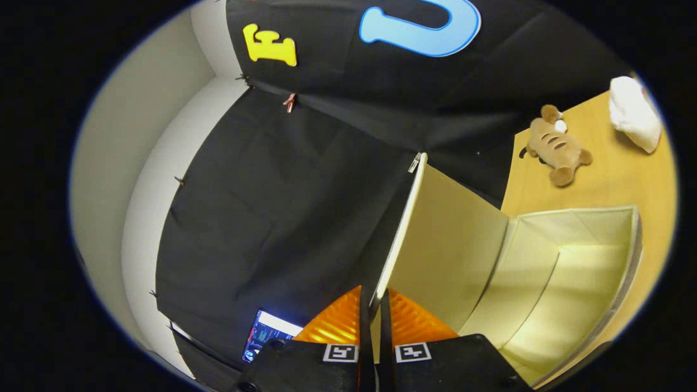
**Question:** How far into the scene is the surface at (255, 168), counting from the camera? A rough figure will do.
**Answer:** 95 centimeters

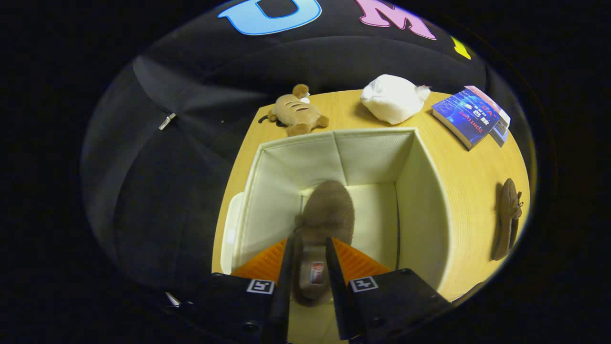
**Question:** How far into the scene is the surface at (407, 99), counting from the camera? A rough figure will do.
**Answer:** 26 centimeters

